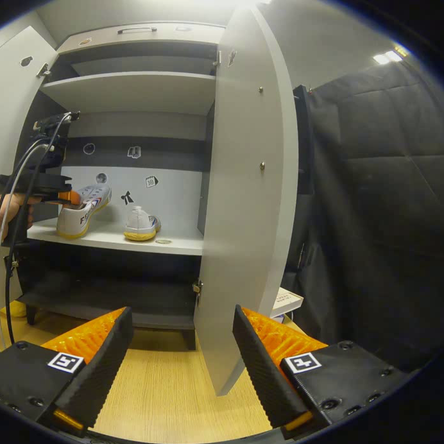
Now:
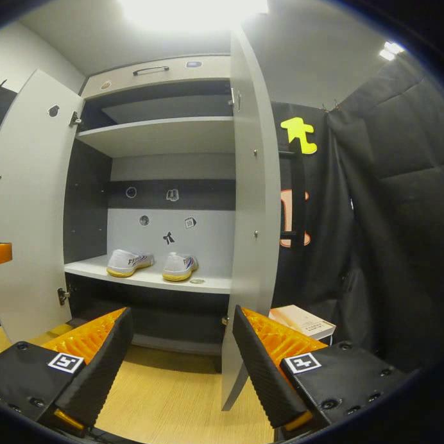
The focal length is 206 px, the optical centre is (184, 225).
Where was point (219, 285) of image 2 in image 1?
[189, 246]
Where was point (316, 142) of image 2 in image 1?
hidden
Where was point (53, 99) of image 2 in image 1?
[30, 50]
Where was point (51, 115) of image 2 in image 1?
[23, 64]
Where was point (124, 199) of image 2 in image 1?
[80, 156]
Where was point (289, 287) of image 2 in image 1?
hidden
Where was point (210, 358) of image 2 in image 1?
[181, 333]
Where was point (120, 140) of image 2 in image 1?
[88, 93]
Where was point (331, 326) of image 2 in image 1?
[298, 299]
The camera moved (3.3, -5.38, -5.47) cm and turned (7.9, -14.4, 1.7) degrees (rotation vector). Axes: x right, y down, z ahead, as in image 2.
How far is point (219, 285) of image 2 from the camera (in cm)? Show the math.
Match in image 1: (189, 246)
Lens distortion: too large to triangulate
Depth by eye ≈ 43.9 cm
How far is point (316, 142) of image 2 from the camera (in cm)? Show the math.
Match in image 1: hidden, so can't triangulate
Depth by eye ≈ 91.2 cm
